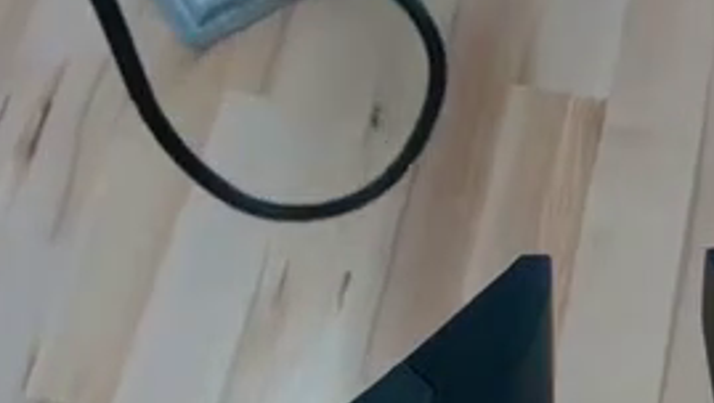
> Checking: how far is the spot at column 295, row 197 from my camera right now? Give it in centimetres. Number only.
39.7
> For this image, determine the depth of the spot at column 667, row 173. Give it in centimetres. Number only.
36.1
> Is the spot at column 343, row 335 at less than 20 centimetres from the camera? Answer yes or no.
No.
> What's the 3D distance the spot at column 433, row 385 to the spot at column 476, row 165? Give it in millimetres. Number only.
316
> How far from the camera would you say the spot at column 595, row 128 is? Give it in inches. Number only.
14.7
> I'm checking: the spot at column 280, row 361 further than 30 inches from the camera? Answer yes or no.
No.
